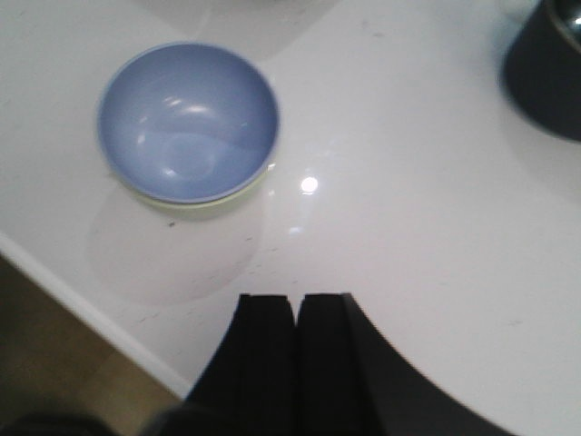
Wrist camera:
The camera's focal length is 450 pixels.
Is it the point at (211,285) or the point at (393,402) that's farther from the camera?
The point at (211,285).
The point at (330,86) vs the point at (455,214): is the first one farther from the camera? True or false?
True.
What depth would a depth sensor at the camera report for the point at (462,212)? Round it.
~16 inches.
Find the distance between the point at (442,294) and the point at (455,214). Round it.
~3 inches.
